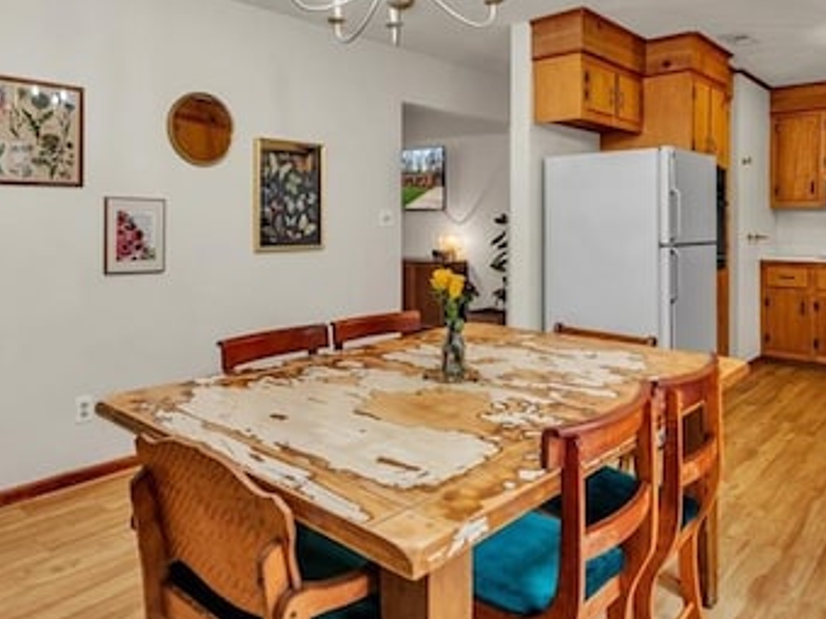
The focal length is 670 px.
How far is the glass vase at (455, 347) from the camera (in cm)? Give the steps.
Endpoints: (453, 319), (453, 382)
Actual size ≈ 18.0 cm
Apparent size = 382 − 319 = 63 px
Distance = focal length × actual size ÷ apparent size = 670 × 18.0 ÷ 63 = 191.4 cm
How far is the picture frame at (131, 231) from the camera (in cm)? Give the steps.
Endpoints: (134, 197), (134, 274)
Actual size ≈ 37.5 cm
Apparent size = 274 − 197 = 77 px
Distance = focal length × actual size ÷ apparent size = 670 × 37.5 ÷ 77 = 326.3 cm
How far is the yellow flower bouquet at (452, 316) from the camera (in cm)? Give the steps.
Endpoints: (448, 265), (457, 381)
Actual size ≈ 33.9 cm
Apparent size = √((457 − 448)² + (381 − 265)²) = 116 px
Distance = focal length × actual size ÷ apparent size = 670 × 33.9 ÷ 116 = 195.8 cm
